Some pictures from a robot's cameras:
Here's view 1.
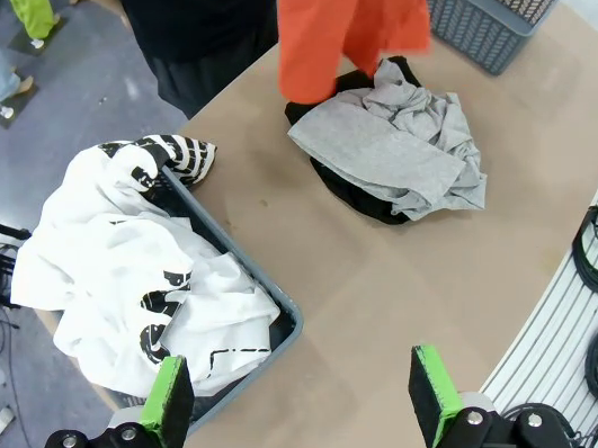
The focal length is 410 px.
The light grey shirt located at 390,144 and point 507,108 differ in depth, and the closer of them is the light grey shirt located at 390,144.
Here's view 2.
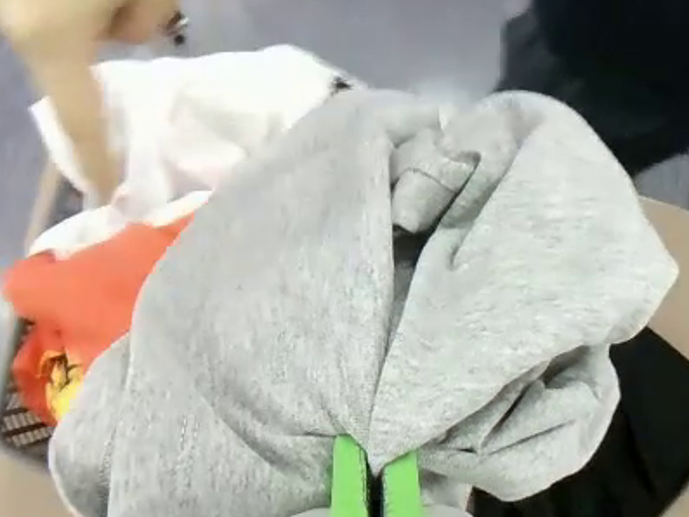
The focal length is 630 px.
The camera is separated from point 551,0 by 0.666 m.
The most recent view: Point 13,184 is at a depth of 1.422 m.
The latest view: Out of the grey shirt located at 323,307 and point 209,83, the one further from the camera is point 209,83.
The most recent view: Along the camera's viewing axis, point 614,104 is 0.703 m out.
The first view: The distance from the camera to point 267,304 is 0.460 m.
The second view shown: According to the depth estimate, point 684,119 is 0.666 m from the camera.
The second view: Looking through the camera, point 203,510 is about 0.141 m away.
